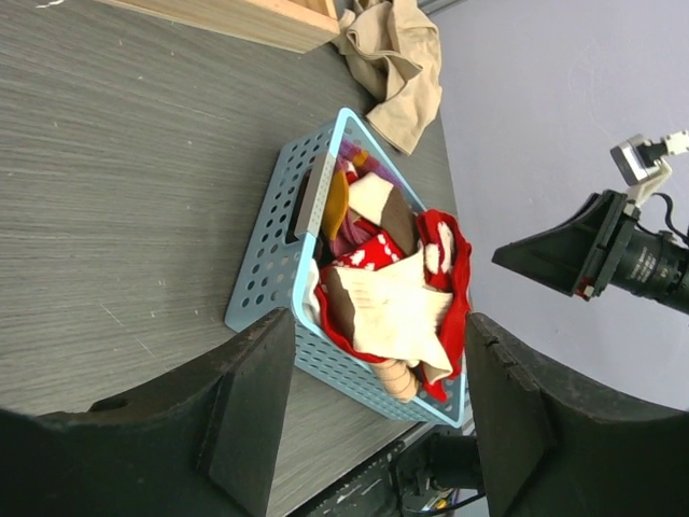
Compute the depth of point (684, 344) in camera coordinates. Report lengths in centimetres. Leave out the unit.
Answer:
67.5
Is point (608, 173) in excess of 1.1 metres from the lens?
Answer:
No.
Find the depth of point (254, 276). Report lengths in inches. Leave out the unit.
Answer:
14.3
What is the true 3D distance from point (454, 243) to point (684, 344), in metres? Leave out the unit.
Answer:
0.483
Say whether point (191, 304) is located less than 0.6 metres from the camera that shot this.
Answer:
Yes.
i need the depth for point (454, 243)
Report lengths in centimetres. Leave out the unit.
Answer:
47.6
